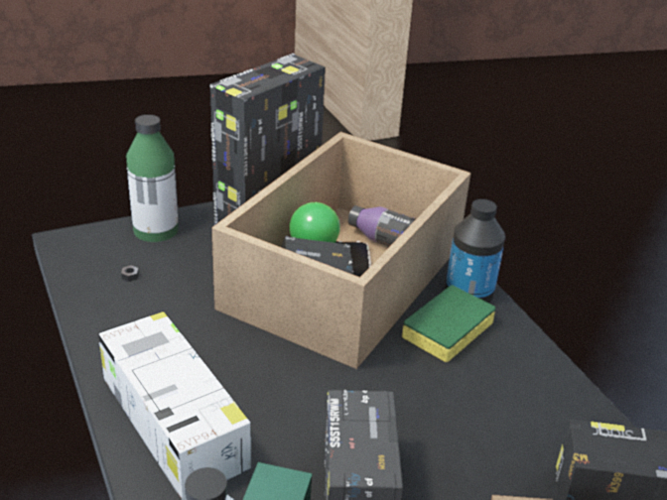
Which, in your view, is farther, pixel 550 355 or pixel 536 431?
pixel 550 355

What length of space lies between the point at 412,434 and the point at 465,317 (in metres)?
0.185

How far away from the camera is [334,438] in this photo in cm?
81.2

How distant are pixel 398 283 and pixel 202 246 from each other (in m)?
0.301

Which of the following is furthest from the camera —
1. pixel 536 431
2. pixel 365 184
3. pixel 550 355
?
pixel 365 184

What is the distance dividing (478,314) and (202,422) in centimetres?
38.3

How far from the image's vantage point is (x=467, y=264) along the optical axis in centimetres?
107.1

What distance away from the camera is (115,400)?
3.086 feet

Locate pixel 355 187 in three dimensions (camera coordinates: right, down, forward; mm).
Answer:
(32, -91, 1245)

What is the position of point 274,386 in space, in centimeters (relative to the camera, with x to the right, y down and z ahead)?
(-6.6, 15.2, 96.9)

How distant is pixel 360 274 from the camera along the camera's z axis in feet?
3.714

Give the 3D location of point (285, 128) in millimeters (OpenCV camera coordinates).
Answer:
(-64, -161, 1153)

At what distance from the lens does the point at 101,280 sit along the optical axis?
1113 mm

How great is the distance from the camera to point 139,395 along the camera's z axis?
0.857 meters

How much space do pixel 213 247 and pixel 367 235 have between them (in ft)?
0.831

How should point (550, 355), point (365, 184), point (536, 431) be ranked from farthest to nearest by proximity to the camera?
point (365, 184) → point (550, 355) → point (536, 431)

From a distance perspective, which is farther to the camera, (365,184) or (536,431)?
(365,184)

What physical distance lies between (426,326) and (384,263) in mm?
111

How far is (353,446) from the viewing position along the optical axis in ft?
2.640

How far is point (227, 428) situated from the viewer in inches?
32.46

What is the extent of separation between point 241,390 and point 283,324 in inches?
4.01

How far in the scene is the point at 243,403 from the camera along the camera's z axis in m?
0.945
